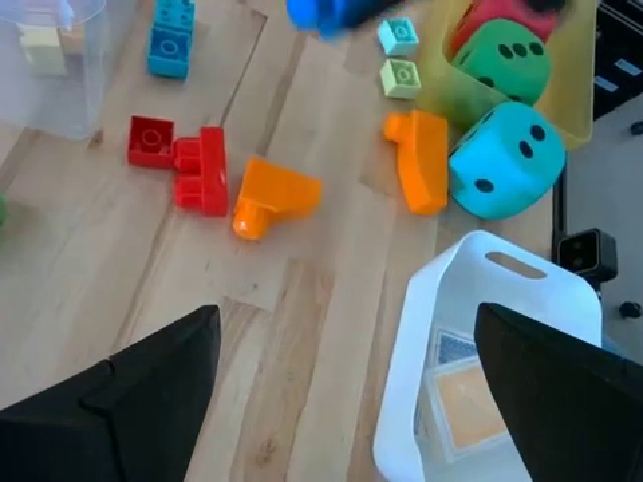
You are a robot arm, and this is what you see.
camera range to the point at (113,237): 312 millimetres
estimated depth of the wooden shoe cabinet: not visible
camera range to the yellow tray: 489 millimetres
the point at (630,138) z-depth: 2113 millimetres
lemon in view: no
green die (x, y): (507,66)
